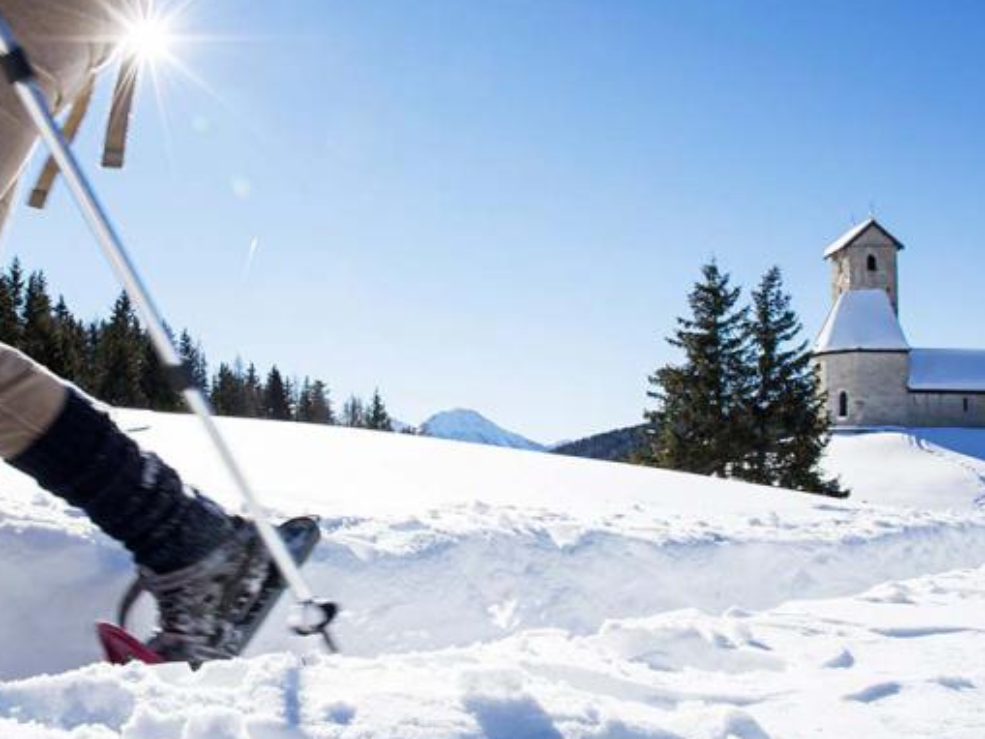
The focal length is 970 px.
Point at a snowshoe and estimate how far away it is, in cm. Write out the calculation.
Location: (209, 600)
Opposite edges: (109, 660), (320, 532)
Size in pixels = sqrt((320 - 109)^2 + (660 - 532)^2) = 247 px
True size: about 32.2 cm
Depth = focal length * true size / size in pixels = 970 * 32.2 / 247 = 126.5 cm
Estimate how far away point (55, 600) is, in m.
1.41
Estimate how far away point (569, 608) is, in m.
1.64
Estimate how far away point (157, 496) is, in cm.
126.4
